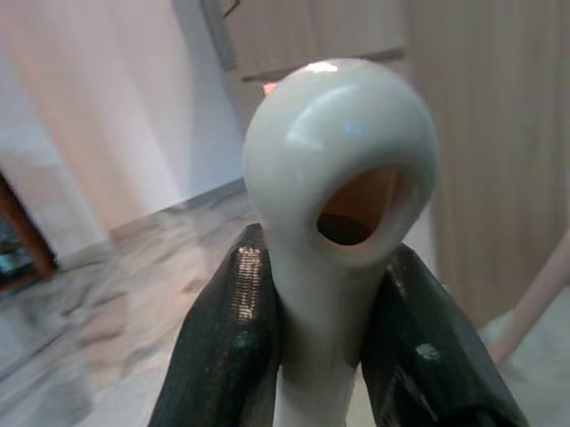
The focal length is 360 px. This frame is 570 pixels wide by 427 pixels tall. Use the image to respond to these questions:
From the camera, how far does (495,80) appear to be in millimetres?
803

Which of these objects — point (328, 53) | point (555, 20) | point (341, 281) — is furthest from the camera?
point (328, 53)

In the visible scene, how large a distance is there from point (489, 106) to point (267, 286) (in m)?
0.911

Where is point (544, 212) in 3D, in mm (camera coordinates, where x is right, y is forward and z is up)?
(692, 980, -2)

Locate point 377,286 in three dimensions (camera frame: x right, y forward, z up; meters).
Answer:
(0.016, 0.066, -0.014)

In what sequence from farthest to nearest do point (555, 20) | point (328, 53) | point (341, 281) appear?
1. point (328, 53)
2. point (555, 20)
3. point (341, 281)

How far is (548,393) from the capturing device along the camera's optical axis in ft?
2.747

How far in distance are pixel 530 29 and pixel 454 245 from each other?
507mm

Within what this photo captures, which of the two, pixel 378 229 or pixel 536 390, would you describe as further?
pixel 536 390

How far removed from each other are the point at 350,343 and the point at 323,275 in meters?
0.022

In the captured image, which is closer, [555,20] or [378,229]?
[378,229]

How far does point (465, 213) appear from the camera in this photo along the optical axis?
87.9cm

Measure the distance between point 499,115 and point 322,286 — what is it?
3.056 feet

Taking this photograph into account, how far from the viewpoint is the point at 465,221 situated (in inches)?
34.95

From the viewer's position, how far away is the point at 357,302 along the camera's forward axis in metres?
0.064

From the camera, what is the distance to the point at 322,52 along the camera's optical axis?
1.023 m

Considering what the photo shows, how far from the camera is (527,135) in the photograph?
869 millimetres

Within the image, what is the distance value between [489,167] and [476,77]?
0.210 meters

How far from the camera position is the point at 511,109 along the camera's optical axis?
32.84 inches

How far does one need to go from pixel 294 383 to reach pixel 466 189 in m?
0.883

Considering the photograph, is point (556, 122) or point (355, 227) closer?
point (355, 227)

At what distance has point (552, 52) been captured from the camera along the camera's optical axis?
0.828m

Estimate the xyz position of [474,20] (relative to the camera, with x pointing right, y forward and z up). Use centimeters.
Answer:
(38.9, 76.1, 40.0)
